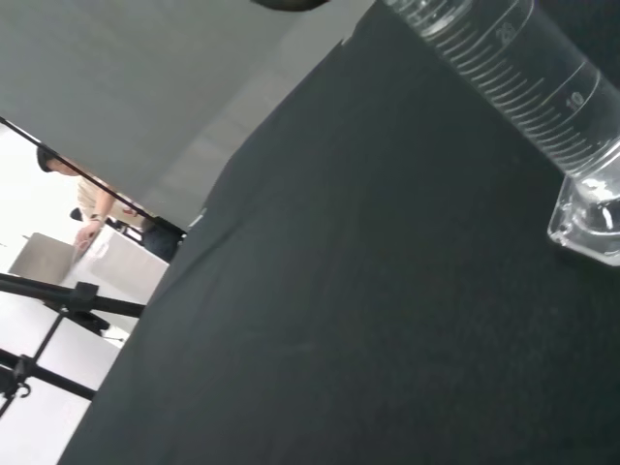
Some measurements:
direct distance the surface at column 582, row 350–the surface at column 213, row 320: 372mm.
farther of the surface at column 377, row 263 and the surface at column 100, row 134: The surface at column 100, row 134.
camera depth of the surface at column 195, row 278: 671mm.
the surface at column 189, row 370 ↔ the surface at column 246, row 408 distance: 148mm.
